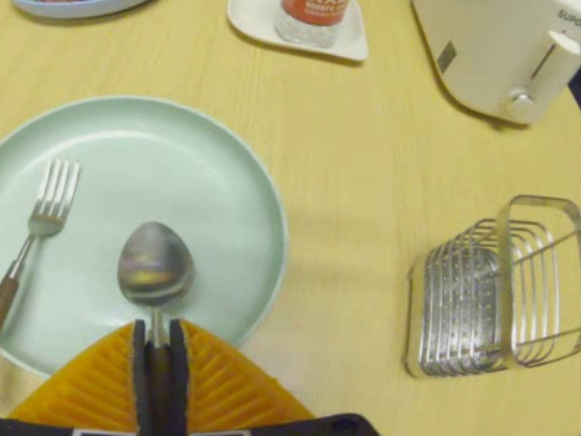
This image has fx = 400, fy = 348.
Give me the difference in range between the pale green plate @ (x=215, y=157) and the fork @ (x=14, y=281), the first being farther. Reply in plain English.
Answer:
The pale green plate @ (x=215, y=157) sits 77 mm further back.
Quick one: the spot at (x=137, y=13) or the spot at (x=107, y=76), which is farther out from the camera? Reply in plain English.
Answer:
My answer is the spot at (x=137, y=13).
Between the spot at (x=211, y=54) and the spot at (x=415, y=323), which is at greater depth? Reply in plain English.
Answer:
The spot at (x=211, y=54) is the more distant one.
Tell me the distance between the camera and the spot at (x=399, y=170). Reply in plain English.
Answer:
Roughly 307 mm.
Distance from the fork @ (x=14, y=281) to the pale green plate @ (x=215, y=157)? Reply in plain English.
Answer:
Roughly 151 mm in a straight line.
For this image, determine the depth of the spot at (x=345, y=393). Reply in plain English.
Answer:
Roughly 225 mm.
